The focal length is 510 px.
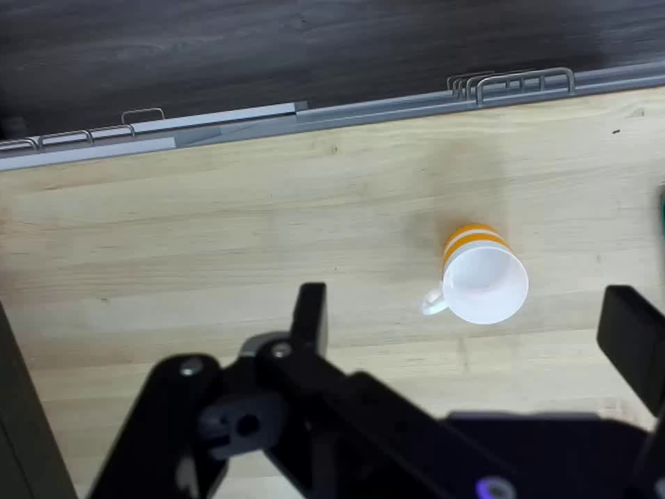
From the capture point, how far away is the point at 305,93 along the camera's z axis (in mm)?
1319

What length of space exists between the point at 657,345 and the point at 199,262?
0.489m

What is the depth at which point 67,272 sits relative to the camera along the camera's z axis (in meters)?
0.586

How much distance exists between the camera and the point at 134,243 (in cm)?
56.2

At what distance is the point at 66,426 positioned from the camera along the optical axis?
660mm

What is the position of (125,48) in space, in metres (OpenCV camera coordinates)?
(-0.527, -0.517, 1.348)

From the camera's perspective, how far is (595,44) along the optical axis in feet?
3.881

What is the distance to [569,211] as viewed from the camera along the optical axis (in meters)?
0.479

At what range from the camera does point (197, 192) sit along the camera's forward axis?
1.743ft

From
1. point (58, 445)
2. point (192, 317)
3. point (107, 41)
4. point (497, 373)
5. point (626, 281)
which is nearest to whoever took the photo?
point (626, 281)

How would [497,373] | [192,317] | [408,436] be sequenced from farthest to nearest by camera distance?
[192,317] → [497,373] → [408,436]

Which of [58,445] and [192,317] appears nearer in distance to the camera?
[192,317]

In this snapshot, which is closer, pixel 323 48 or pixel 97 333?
pixel 97 333

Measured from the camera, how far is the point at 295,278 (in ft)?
1.792

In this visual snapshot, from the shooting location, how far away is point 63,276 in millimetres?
589

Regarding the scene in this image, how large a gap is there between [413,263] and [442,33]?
0.908 meters

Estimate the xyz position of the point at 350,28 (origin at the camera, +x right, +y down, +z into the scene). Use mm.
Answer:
(45, -544, 1250)

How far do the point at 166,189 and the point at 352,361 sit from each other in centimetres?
27.0

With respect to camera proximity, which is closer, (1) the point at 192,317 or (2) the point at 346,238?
(2) the point at 346,238

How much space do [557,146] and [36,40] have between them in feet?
4.624

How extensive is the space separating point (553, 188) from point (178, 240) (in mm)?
387

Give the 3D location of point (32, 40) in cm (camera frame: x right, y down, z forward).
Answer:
(-77.3, -54.2, 138.0)

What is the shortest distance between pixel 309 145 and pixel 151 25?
1037 millimetres
